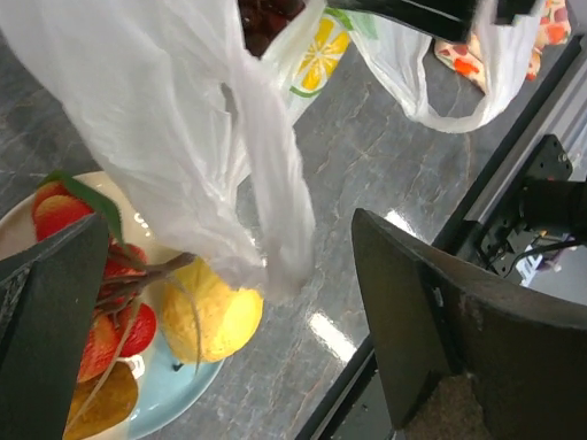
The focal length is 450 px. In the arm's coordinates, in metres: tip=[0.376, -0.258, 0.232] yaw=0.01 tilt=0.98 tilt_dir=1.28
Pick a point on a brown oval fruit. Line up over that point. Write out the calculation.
Brown oval fruit: pixel (114, 402)
Going straight down, the gripper lands at: (122, 200)
Error right in the image ~ -0.013 m
Error up in the image ~ -0.132 m
Image right, in the arm's axes = (cos(yaw), sin(yaw)) = (cos(0.01), sin(0.01)) = (1.000, 0.010)
Image up, in the arm's axes = (-sin(yaw), cos(yaw)) = (-0.010, 1.000)
Move = error right * image right + error up * image up = -0.013 * (1.000, 0.010) + (-0.132) * (-0.010, 1.000) = (-0.012, -0.132) m
Goal = tip + move = (0.376, -0.258) + (-0.012, -0.132) = (0.364, -0.390) m
Distance to move = sqrt((-0.012)**2 + (-0.132)**2) = 0.133 m
Lined up before moving (within 0.02 m)? 0.133 >= 0.02, so no
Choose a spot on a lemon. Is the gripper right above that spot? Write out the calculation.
Lemon: pixel (231, 313)
Going straight down, the gripper lands at: (122, 200)
Error right in the image ~ 0.062 m
Error up in the image ~ -0.076 m
Image right, in the arm's axes = (cos(yaw), sin(yaw)) = (cos(0.01), sin(0.01)) = (1.000, 0.010)
Image up, in the arm's axes = (-sin(yaw), cos(yaw)) = (-0.010, 1.000)
Move = error right * image right + error up * image up = 0.062 * (1.000, 0.010) + (-0.076) * (-0.010, 1.000) = (0.063, -0.075) m
Goal = tip + move = (0.376, -0.258) + (0.063, -0.075) = (0.439, -0.333) m
Distance to move = sqrt(0.063**2 + (-0.075)**2) = 0.098 m
Lined up (within 0.02 m)? 0.098 >= 0.02, so no
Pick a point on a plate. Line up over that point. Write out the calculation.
Plate: pixel (167, 391)
Going straight down, the gripper lands at: (122, 200)
Error right in the image ~ 0.036 m
Error up in the image ~ -0.155 m
Image right, in the arm's axes = (cos(yaw), sin(yaw)) = (cos(0.01), sin(0.01)) = (1.000, 0.010)
Image up, in the arm's axes = (-sin(yaw), cos(yaw)) = (-0.010, 1.000)
Move = error right * image right + error up * image up = 0.036 * (1.000, 0.010) + (-0.155) * (-0.010, 1.000) = (0.038, -0.155) m
Goal = tip + move = (0.376, -0.258) + (0.038, -0.155) = (0.414, -0.413) m
Distance to move = sqrt(0.038**2 + (-0.155)**2) = 0.160 m
Lined up before moving (within 0.02 m)? 0.160 >= 0.02, so no
